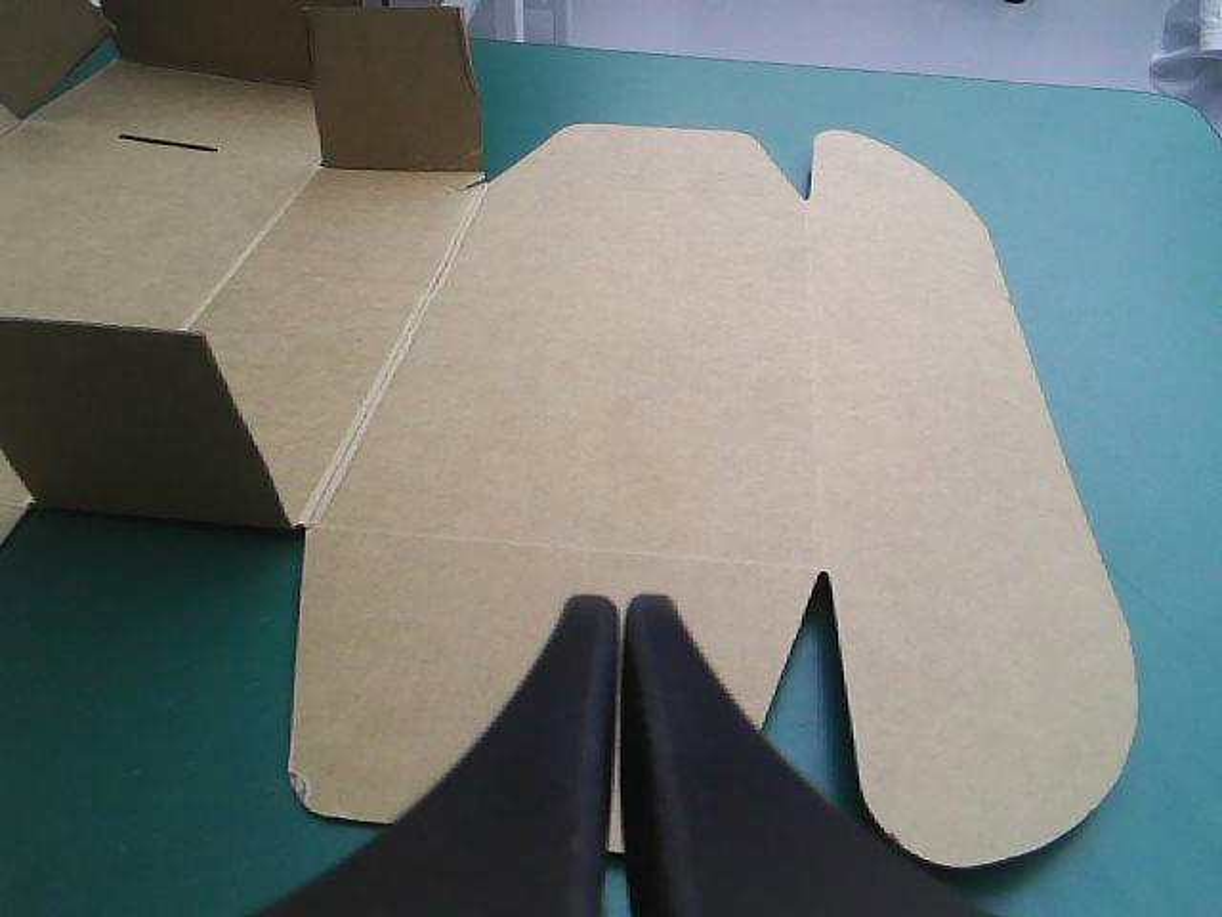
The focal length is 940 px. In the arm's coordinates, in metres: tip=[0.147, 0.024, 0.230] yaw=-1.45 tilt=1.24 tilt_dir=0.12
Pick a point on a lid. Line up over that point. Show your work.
Lid: pixel (669, 363)
Where the gripper would land: below the picture
Offset right in the picture ≈ 0.026 m
Offset up in the picture ≈ 0.265 m
Picture right, in the arm's axes = (cos(yaw), sin(yaw)) = (cos(-1.45), sin(-1.45)) = (0.121, -0.993)
Picture up, in the arm's axes = (-sin(yaw), cos(yaw)) = (0.993, 0.121)
Move = offset right * picture right + offset up * picture up = 0.026 * (0.121, -0.993) + 0.265 * (0.993, 0.121) = (0.266, 0.006) m
Goal = tip + move = (0.147, 0.024) + (0.266, 0.006) = (0.413, 0.030) m
Length of the move = sqrt(0.266^2 + 0.006^2) = 0.266 m
Already lined up (within 0.02 m)? 0.266 >= 0.02, so no
